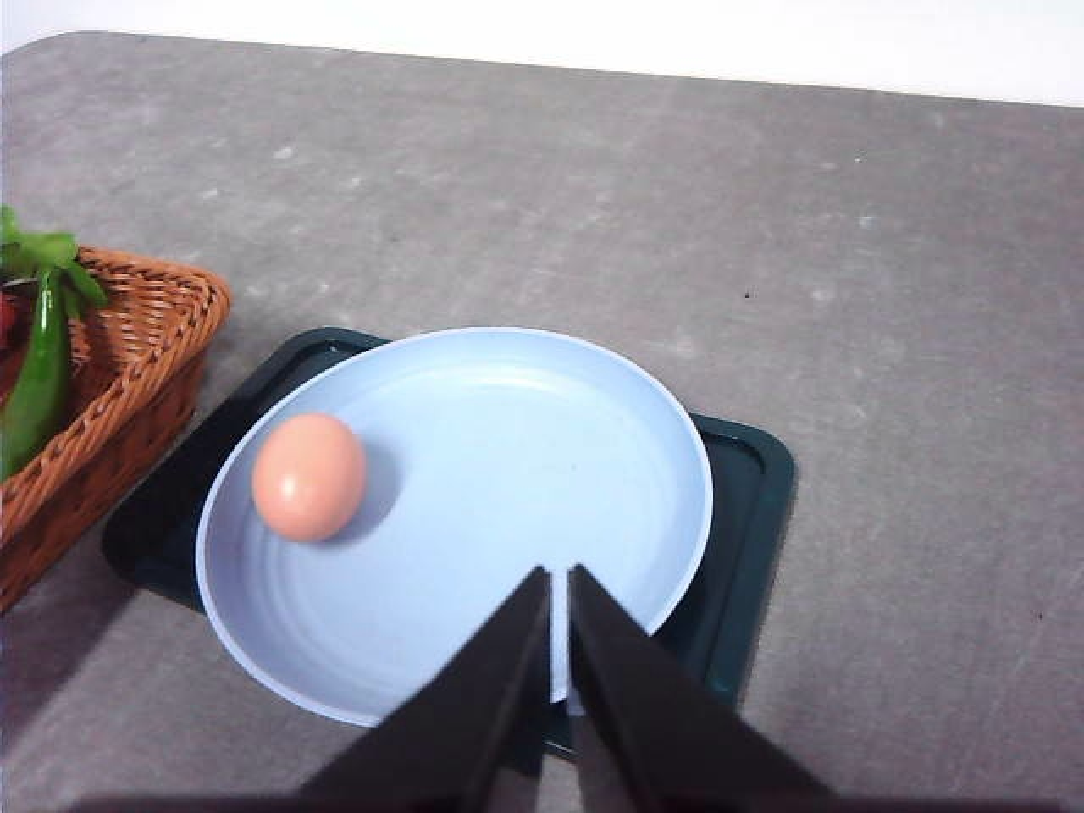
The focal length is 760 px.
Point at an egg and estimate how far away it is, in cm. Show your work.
Position in the image: (310, 461)
Endpoints: (308, 414), (308, 541)
Size in pixels = 541 - 414 = 127 px
Actual size ~ 5.0 cm
Depth = focal length * actual size / size in pixels = 760 * 5.0 / 127 = 29.9 cm
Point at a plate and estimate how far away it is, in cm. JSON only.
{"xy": [525, 447], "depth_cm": 34.5}
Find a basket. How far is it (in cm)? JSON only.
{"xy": [46, 503], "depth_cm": 29.5}
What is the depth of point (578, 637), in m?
0.097
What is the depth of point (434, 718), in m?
0.077
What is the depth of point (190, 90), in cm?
68.8
